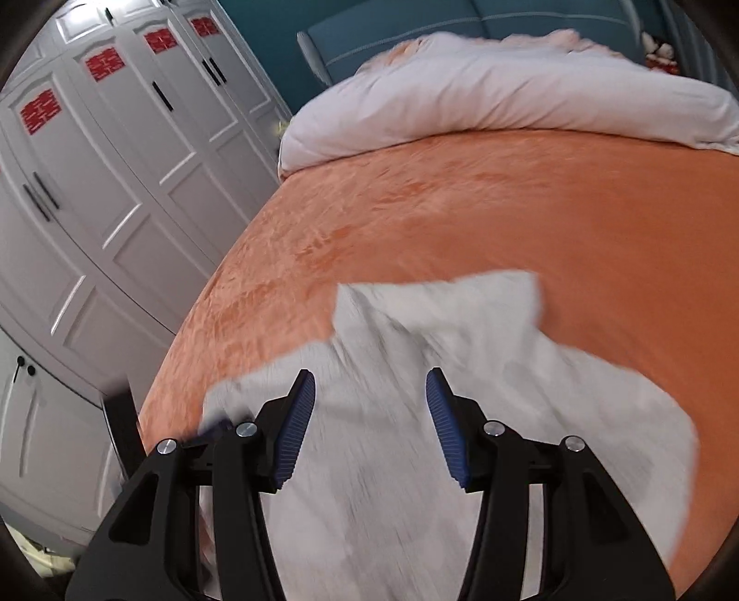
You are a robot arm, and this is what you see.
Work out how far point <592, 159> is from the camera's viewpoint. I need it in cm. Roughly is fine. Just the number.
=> 37
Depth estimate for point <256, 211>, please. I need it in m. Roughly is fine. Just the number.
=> 1.47
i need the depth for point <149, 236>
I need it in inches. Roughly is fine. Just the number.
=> 36
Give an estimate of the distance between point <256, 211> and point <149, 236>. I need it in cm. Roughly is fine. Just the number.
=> 67
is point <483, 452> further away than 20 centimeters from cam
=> no
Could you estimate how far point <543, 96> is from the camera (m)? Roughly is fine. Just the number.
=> 0.40
